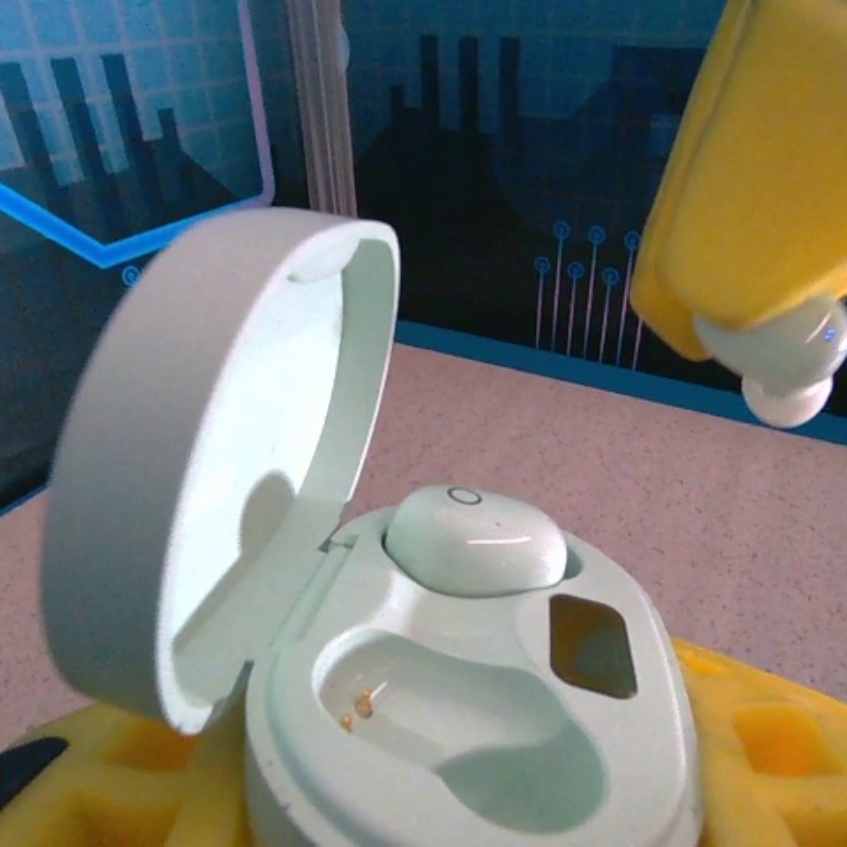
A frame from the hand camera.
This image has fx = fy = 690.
How much does the seated earbud at <473, 540> measure along its longest side? [mm] Leave out the unit.
Answer: 20
Which object lies further away from the lens, the open charging case at <650, 779> or the seated earbud at <473, 540>?
Answer: seated earbud
If I'm looking through this camera, how far away is the empty socket at <431, 704>? [mm] Leave out the unit.
Answer: 59
Work out how far the open charging case at <650, 779> is from the seated earbud at <473, 540>. [mm] Leave out the unit.
Answer: 29
